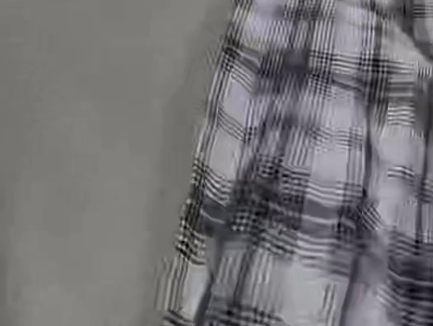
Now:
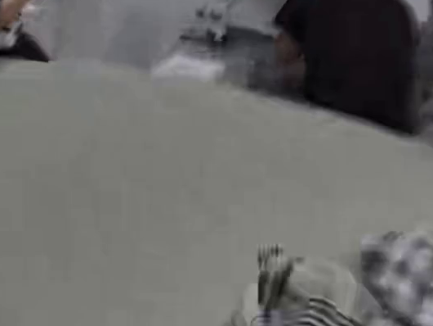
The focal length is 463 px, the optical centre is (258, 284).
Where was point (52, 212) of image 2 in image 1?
out of view
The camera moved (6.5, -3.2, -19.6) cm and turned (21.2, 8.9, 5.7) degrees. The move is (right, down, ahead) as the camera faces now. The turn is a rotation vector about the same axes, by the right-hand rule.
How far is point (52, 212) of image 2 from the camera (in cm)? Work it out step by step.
Match in image 1: out of view, so can't triangulate
Estimated depth ≈ 48.9 cm
